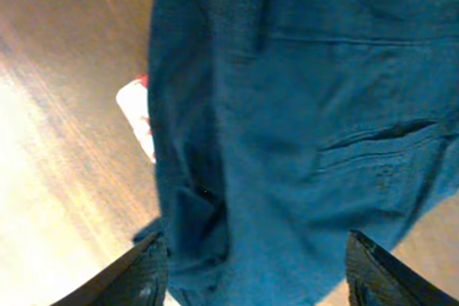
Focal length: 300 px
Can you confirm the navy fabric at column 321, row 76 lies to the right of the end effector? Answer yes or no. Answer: Yes.
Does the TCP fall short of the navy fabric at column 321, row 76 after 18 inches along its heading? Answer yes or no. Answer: No.
